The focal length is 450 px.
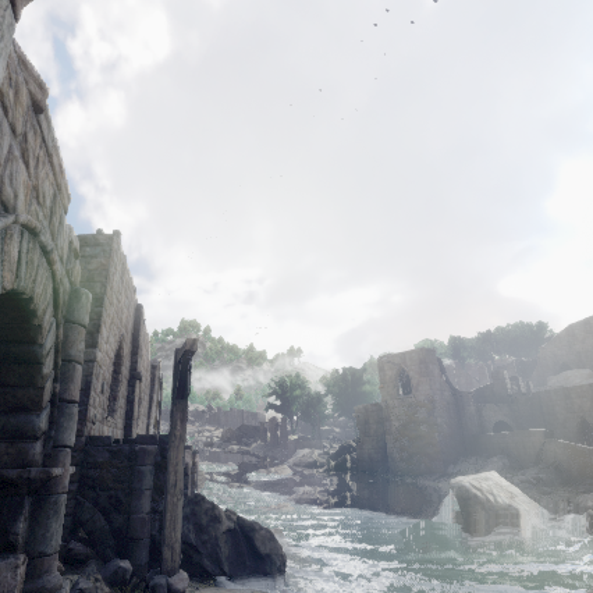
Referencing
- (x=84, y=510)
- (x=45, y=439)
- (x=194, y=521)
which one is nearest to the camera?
(x=45, y=439)

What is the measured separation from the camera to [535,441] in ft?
117

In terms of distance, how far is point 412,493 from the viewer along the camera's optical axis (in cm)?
3828

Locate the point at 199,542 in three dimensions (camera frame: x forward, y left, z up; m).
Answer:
(14.55, 3.13, -7.71)

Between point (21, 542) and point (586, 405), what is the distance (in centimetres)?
4714

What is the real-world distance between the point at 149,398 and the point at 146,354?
3952 millimetres

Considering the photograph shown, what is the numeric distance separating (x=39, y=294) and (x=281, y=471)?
4663cm

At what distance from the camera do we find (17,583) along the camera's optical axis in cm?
550

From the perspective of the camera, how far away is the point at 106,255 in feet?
40.0

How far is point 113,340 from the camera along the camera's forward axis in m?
15.8

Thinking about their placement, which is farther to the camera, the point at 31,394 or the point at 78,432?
the point at 78,432

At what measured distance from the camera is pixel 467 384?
82.9 metres

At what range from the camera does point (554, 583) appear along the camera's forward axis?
802 inches

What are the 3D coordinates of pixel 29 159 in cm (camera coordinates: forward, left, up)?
(437, 276, 143)

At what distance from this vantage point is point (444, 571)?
22055 mm

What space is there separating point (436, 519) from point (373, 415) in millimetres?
18836

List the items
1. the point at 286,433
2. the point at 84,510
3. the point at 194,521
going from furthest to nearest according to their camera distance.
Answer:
1. the point at 286,433
2. the point at 194,521
3. the point at 84,510

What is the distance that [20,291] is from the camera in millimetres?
4424

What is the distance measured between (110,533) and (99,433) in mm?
4787

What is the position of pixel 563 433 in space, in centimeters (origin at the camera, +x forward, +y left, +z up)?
(4433, -2486, -1265)

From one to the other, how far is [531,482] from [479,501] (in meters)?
10.1

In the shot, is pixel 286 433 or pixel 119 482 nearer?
pixel 119 482

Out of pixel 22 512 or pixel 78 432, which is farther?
pixel 78 432
